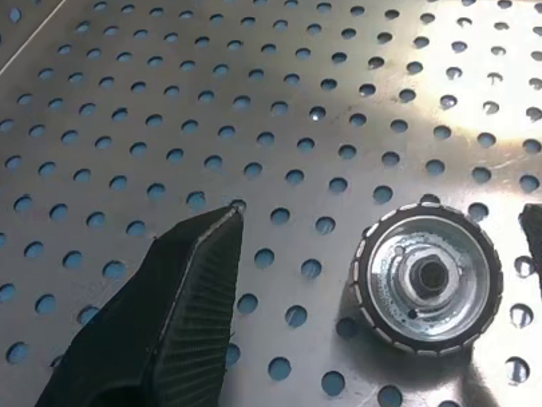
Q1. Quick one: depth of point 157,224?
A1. About 17.8 centimetres from the camera.

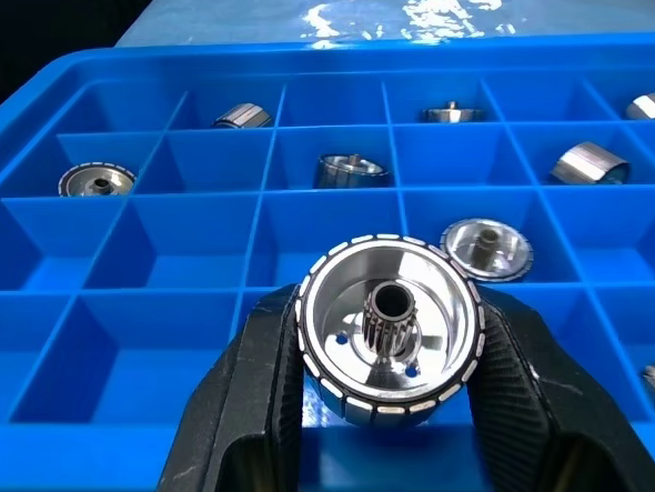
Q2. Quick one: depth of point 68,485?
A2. About 8.2 centimetres from the camera.

